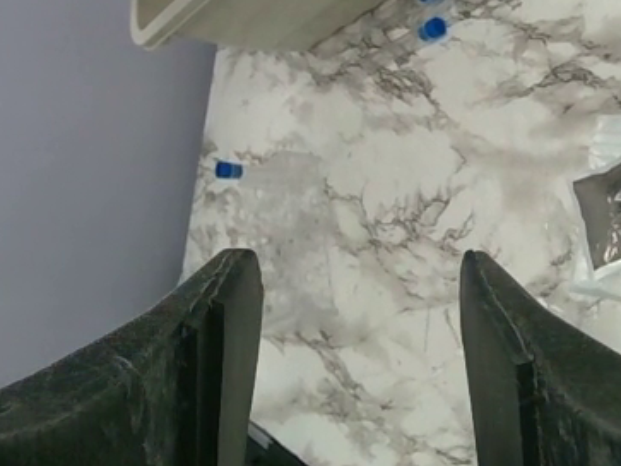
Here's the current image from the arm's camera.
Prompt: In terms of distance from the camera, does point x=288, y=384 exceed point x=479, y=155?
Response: yes

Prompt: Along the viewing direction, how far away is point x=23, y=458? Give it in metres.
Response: 0.057m

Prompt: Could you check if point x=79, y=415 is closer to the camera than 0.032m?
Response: no

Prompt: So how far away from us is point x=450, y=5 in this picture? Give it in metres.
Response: 0.489m

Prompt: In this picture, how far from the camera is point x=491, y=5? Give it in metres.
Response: 0.455m

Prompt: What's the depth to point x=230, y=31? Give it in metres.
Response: 0.564m

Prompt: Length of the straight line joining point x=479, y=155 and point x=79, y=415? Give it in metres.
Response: 0.409m

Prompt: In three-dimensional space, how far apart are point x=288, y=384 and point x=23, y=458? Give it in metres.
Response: 0.579m

